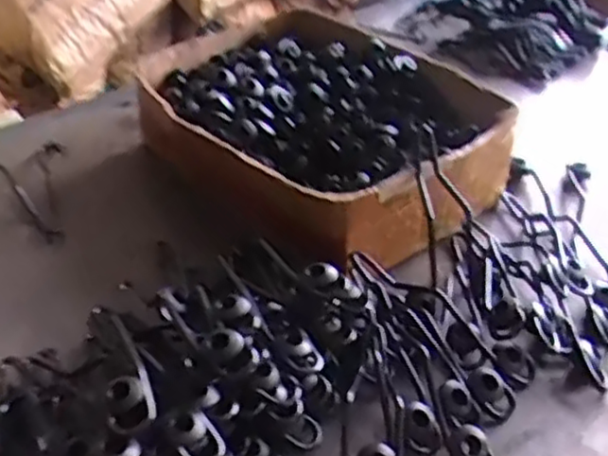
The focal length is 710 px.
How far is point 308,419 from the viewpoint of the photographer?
63.0 centimetres

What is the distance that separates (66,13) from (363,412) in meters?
1.479

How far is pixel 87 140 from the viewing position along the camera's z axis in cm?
105.2

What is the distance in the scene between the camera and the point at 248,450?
0.602m

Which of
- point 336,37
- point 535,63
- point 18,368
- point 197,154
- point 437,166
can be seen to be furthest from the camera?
point 535,63

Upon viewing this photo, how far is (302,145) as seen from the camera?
852 mm

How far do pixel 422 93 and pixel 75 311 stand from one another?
49.2 centimetres

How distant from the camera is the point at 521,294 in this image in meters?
0.765

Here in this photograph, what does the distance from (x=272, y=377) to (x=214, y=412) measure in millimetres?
57

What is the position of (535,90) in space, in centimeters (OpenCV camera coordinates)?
(38.4, -22.8, 118.4)

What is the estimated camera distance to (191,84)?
90.9 cm

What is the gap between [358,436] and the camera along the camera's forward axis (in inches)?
26.18

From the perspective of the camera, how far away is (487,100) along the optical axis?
860 mm

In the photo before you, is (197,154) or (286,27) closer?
(197,154)

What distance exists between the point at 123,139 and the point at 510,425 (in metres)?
0.656

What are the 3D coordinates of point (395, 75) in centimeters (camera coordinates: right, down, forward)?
(11.9, -19.8, 92.4)

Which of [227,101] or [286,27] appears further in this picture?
[286,27]

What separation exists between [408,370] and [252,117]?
362 millimetres

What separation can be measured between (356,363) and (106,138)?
56.5 cm

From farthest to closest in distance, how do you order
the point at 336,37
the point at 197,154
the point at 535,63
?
the point at 535,63 > the point at 336,37 > the point at 197,154

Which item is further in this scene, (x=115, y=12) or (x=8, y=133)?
(x=115, y=12)

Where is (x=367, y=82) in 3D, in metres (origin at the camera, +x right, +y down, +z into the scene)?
(0.082, -0.188, 0.922)

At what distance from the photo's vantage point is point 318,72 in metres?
0.923
